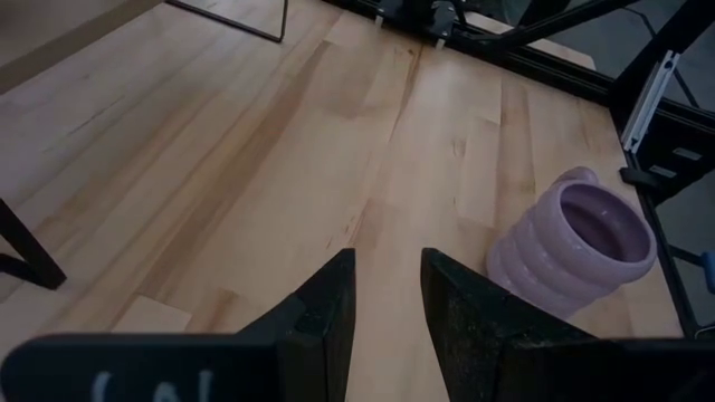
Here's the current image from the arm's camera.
Before grasping the ribbed purple mug, should you move the gripper right?
[a] Yes [b] No

[a] Yes

Tell me how far into the scene the ribbed purple mug sits, measured from the camera.
[a] 13.9cm [b] 25.1cm [c] 45.3cm [d] 81.8cm

[b] 25.1cm

